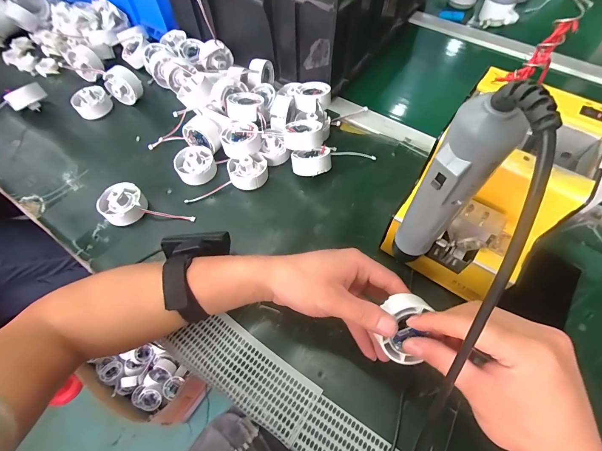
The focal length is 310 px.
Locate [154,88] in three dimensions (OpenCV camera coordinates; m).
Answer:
(-0.266, -0.250, 0.565)

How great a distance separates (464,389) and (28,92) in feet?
2.367

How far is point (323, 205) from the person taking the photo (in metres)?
0.424

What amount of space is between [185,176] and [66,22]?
1.547ft

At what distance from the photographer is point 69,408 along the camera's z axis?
3.158 ft

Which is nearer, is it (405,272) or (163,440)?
(405,272)

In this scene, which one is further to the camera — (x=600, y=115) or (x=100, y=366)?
(x=100, y=366)

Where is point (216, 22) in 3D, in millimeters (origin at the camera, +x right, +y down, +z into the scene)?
(-146, -352, 543)

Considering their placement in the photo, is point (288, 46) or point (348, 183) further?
point (288, 46)

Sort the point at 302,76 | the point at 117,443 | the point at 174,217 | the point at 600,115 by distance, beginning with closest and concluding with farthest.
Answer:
the point at 600,115 → the point at 174,217 → the point at 302,76 → the point at 117,443

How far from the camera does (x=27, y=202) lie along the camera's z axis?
1.424 feet

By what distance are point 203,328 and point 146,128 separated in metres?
0.366

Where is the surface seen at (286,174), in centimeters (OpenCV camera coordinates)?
(-2.1, -7.5, 45.6)

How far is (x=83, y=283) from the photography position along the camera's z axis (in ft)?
0.987

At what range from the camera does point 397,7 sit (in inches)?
23.76

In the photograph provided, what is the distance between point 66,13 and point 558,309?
0.939 meters

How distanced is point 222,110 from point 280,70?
5.46 inches

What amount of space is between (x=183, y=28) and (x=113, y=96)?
18.6cm

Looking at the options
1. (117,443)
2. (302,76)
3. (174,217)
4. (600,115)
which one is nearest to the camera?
(600,115)

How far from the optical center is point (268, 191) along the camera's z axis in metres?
0.439

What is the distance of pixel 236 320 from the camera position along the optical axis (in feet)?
1.102

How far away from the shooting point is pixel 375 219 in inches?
16.50

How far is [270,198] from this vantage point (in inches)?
17.13
